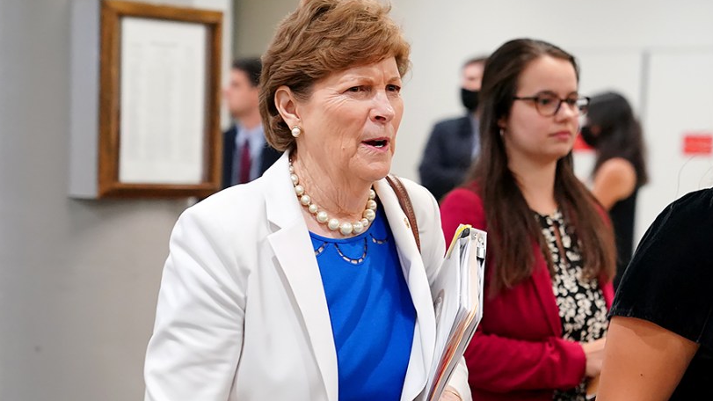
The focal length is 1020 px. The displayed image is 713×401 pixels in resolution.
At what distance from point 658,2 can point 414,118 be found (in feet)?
6.75

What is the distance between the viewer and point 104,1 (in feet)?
10.9

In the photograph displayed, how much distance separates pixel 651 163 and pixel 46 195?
16.4 feet

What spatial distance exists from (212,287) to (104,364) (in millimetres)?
1851

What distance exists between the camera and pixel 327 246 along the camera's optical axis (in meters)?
1.94

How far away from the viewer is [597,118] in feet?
18.3

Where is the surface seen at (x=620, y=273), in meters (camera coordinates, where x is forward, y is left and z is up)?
(5.09, -1.31, -0.36)

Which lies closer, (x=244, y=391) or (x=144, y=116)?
(x=244, y=391)

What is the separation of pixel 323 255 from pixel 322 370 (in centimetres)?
24

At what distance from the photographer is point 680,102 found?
7.13 meters

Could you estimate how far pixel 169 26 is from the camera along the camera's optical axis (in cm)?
348

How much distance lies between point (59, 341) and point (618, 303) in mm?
2244

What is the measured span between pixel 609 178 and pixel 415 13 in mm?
3234

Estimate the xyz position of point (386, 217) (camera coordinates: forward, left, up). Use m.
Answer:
(2.08, -0.06, -0.03)

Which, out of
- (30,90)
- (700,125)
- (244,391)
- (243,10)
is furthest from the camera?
(243,10)

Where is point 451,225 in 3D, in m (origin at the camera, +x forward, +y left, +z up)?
(2.72, -0.25, -0.07)

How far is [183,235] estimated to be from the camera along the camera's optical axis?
1.83 meters

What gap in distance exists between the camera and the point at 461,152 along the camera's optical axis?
5.77m

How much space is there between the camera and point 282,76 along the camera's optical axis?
193 centimetres

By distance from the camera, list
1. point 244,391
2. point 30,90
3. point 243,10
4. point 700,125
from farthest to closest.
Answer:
point 243,10 → point 700,125 → point 30,90 → point 244,391

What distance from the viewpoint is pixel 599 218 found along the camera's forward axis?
2.85m

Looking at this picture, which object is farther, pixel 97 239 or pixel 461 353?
pixel 97 239

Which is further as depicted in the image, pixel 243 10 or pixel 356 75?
pixel 243 10
